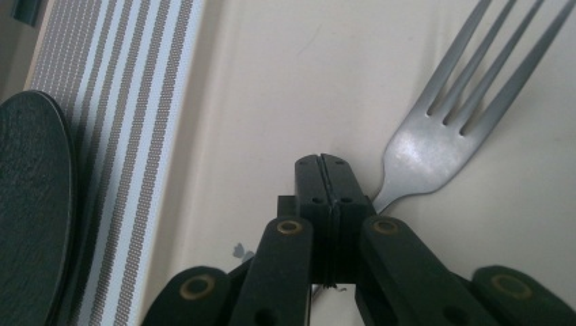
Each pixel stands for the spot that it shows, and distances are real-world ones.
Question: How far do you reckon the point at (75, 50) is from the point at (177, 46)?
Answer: About 13.3 cm

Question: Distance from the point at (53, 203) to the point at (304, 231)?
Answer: About 20.4 cm

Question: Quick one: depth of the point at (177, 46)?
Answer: About 17.5 cm

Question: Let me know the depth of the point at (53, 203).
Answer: About 19.5 cm

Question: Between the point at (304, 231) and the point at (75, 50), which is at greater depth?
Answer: The point at (75, 50)

